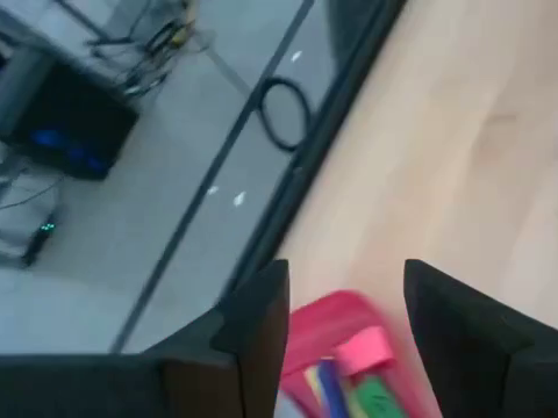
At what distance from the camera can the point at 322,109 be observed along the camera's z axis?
327 millimetres

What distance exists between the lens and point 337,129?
12.95 inches

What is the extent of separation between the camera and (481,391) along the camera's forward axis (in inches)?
2.48

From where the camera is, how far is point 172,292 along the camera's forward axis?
1618 millimetres

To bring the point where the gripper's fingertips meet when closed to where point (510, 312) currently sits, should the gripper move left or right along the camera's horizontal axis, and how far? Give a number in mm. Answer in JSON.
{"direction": "right", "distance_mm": 24}

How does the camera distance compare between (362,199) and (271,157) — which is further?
(271,157)

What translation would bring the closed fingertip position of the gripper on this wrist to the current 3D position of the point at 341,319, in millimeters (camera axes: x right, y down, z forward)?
(21, 53, 137)

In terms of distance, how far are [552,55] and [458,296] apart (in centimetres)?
26.9

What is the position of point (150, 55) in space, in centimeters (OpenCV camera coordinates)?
(-80.0, -96.8, 244.9)

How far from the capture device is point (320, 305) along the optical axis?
0.779 feet

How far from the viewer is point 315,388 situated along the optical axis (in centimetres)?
25.2

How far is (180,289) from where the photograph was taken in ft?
5.249

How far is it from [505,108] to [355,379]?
21.4cm

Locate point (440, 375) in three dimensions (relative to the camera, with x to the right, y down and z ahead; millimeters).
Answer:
(36, 37, 80)

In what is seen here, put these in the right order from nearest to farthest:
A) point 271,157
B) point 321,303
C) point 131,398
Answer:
point 131,398 < point 321,303 < point 271,157

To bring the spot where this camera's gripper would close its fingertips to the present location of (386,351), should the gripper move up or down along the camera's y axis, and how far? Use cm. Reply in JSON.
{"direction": "down", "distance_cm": 6.1}

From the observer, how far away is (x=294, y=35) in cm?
181.3

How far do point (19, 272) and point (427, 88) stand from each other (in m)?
2.631

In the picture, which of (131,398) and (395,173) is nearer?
(131,398)

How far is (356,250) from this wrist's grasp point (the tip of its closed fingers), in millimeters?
173

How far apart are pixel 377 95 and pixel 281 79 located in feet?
3.833

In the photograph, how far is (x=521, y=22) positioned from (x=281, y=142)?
1267 mm

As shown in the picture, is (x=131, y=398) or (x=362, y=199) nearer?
(x=131, y=398)

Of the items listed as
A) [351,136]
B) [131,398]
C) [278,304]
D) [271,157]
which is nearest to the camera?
[131,398]

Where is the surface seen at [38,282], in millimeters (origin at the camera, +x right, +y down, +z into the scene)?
(-1300, 403, 2162)

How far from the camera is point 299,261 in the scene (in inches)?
11.82

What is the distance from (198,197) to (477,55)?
5.108ft
